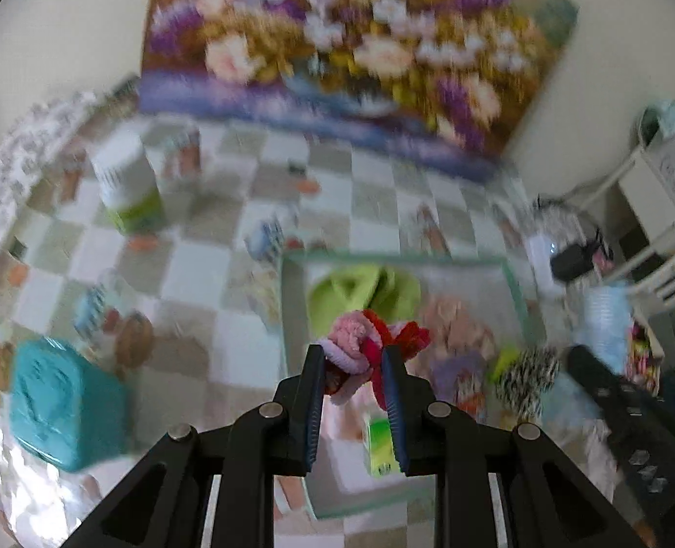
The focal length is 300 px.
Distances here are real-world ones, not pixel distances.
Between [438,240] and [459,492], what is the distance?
0.351 metres

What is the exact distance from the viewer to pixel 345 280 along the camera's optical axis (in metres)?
0.260

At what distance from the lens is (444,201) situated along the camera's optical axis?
1.352 ft

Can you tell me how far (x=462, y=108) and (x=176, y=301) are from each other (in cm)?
44.8

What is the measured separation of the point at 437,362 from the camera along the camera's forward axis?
26.5 cm

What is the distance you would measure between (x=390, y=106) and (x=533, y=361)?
0.375 meters

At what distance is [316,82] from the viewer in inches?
13.63

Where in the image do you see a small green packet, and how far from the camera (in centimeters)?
[381, 449], 19.9 centimeters

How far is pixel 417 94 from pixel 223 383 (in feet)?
1.390

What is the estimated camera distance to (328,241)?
32.4cm

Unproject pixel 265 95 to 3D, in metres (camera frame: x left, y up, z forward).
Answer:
(0.103, 0.250, 0.356)

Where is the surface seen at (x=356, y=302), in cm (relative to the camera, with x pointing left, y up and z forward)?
(-1.3, -2.1, 21.4)

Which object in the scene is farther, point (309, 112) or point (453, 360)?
point (309, 112)

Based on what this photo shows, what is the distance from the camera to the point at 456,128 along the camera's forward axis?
0.393m

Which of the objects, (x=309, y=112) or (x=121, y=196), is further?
(x=309, y=112)

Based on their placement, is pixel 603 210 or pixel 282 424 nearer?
pixel 282 424

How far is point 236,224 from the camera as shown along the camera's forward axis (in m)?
0.304

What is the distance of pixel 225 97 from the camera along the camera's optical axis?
0.352 meters
